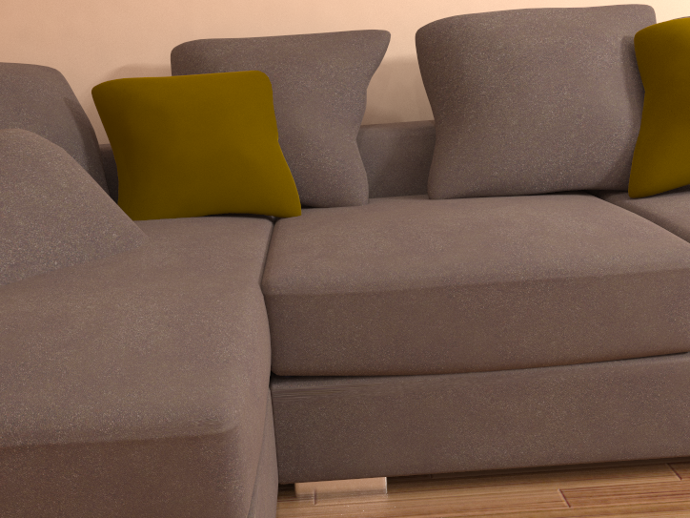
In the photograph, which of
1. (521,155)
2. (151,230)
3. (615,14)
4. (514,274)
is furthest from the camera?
(615,14)

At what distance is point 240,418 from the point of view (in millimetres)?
1292

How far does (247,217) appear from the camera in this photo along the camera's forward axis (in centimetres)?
257

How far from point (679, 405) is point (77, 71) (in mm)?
2360

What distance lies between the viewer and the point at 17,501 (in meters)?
1.26

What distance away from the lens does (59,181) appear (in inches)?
79.6

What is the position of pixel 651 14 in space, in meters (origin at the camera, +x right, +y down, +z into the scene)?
(0.99, -0.79, 2.75)

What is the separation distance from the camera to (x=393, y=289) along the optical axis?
1.86 m

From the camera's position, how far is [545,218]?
7.09 ft

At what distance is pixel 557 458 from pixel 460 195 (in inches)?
35.4

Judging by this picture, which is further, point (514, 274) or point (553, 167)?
point (553, 167)

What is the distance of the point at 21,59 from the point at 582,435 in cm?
239

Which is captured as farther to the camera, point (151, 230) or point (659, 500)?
point (151, 230)

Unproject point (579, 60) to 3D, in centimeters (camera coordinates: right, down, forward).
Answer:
(70, -59, 255)

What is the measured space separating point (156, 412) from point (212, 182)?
1314 mm

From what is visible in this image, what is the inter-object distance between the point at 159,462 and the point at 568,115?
173 centimetres

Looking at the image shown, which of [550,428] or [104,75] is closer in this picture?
[550,428]

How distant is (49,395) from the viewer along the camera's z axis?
1.30 m

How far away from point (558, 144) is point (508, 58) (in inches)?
12.0

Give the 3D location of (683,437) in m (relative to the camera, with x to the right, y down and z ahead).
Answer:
(0.78, 0.41, 1.99)

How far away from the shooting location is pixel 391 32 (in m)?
3.15

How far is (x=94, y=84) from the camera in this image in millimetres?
3147

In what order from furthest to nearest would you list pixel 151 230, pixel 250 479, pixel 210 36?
pixel 210 36, pixel 151 230, pixel 250 479
